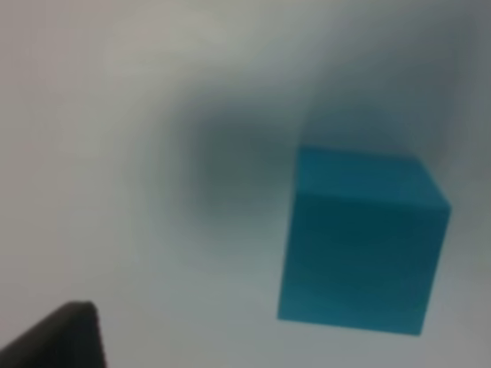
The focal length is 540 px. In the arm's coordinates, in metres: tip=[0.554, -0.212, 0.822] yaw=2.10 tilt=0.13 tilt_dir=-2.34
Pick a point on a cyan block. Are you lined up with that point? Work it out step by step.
Cyan block: at (370, 214)
Where the gripper would land: (293, 226)
Offset right in the image: about 0.020 m
Offset up in the image: about 0.016 m
Image right, in the arm's axes = (cos(yaw), sin(yaw)) = (cos(2.10), sin(2.10)) = (-0.505, 0.863)
Image up, in the arm's axes = (-sin(yaw), cos(yaw)) = (-0.863, -0.505)
Move = offset right * image right + offset up * image up = 0.020 * (-0.505, 0.863) + 0.016 * (-0.863, -0.505) = (-0.024, 0.009) m
New position = tip + move = (0.554, -0.212) + (-0.024, 0.009) = (0.530, -0.203) m
Distance to move = sqrt((-0.024)^2 + 0.009^2) = 0.026 m
Lined up (within 0.02 m)? 0.026 >= 0.02, so no
